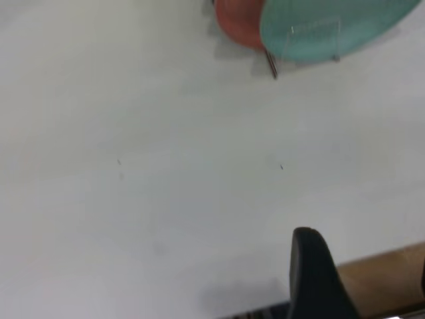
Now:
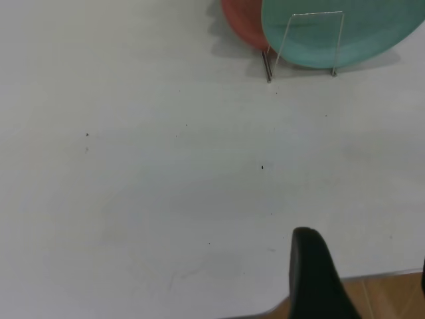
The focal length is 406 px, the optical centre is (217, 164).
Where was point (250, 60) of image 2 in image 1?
[252, 58]
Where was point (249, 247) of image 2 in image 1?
[279, 246]
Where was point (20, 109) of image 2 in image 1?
[50, 145]
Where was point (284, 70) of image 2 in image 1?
[288, 63]
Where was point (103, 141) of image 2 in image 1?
[132, 166]
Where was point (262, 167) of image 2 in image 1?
[280, 168]
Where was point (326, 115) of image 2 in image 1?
[333, 106]
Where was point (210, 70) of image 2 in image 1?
[216, 75]
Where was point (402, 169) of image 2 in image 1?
[410, 151]
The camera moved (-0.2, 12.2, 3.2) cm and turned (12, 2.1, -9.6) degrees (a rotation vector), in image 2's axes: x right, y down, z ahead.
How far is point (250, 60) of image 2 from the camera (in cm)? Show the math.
Match in image 1: (252, 58)
Lens distortion: small
Corrected for the turn = (252, 58) rotated by (-12, -2.1, 9.6) degrees = (246, 151)
Shift in y = 151 - 60 = 91 px
Pixels from centre = 151 - 164 = -13 px
Depth = (focal length * move down - pixels from centre * move ahead) / shift = (406 * 12.2 - (-13) * 3.2) / 91 = (4953.2 - (-41.6)) / 91 = 4994.8 / 91 = 54.9 cm
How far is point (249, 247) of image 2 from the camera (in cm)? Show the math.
Match in image 1: (279, 246)
Lens distortion: small
Corrected for the turn = (279, 246) rotated by (-12, -2.1, 9.6) degrees = (245, 348)
Shift in y = 348 - 247 = 101 px
Pixels from centre = 348 - 164 = 184 px
Depth = (focal length * move down - pixels from centre * move ahead) / shift = (406 * 12.2 - 184 * 3.2) / 101 = (4953.2 - 588.8) / 101 = 4364.4 / 101 = 43.2 cm
